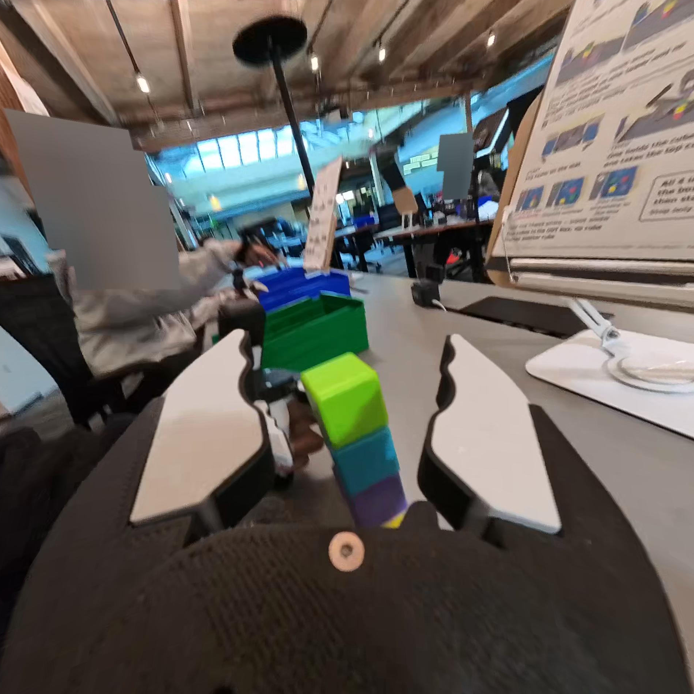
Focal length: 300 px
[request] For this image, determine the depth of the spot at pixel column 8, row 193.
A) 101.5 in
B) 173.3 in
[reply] B
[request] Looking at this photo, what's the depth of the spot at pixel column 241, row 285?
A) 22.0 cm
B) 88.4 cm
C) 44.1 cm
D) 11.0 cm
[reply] B
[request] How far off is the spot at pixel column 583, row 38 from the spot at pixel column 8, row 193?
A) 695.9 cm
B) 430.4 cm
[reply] A
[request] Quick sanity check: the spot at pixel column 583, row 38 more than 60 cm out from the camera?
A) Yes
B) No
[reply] B
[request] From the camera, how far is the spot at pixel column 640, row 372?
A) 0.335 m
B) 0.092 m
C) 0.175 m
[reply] A
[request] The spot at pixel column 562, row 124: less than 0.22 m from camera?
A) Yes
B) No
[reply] B
